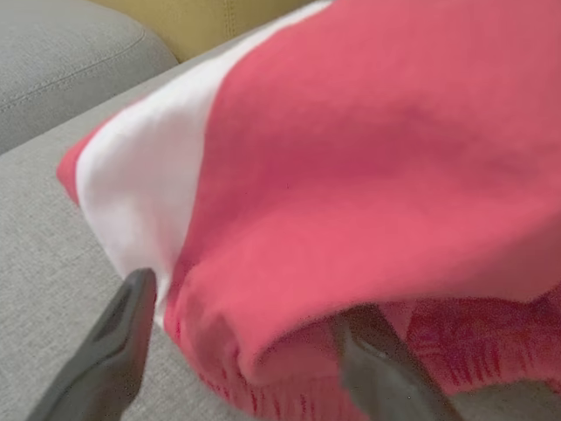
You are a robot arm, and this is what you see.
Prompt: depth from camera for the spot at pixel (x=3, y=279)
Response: Maybe 17.0 centimetres.

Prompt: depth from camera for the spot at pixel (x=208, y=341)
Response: Maybe 10.3 centimetres.

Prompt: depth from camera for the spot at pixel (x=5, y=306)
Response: Maybe 15.9 centimetres.

